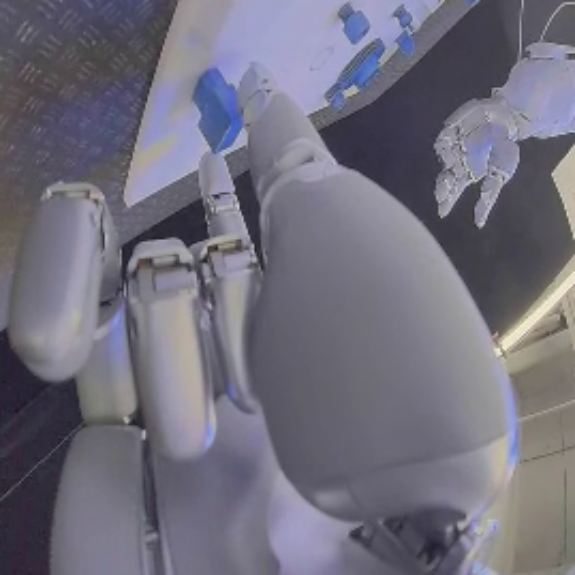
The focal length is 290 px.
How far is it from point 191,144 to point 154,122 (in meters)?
0.050

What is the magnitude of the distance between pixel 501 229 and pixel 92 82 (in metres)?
1.318

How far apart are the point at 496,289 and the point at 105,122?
1.360 m

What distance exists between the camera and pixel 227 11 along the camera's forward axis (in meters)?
0.073

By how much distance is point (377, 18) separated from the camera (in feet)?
0.612

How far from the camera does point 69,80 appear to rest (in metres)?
0.067

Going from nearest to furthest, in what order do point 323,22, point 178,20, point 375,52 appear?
point 178,20, point 323,22, point 375,52

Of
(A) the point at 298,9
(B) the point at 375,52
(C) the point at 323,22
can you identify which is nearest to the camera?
(A) the point at 298,9

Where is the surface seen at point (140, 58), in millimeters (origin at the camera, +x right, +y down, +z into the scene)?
(-56, -64, 83)

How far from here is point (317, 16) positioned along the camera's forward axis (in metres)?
0.112

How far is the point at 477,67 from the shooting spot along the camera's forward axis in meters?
0.627

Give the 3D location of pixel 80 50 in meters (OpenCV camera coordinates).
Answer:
(-0.065, -0.054, 0.061)

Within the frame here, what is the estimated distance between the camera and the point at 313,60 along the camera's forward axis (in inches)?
7.06

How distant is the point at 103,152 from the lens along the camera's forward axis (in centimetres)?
11.4

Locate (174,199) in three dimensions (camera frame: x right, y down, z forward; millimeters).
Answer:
(-102, -59, 241)

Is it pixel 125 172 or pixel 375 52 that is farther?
pixel 375 52

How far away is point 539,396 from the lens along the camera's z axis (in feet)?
6.910

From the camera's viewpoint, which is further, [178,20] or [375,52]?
[375,52]

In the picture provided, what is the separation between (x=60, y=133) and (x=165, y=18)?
0.176ft

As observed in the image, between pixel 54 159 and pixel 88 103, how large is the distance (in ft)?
0.087

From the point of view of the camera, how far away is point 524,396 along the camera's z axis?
2236mm

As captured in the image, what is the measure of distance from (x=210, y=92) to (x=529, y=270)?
4.575 feet

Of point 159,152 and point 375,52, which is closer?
point 159,152
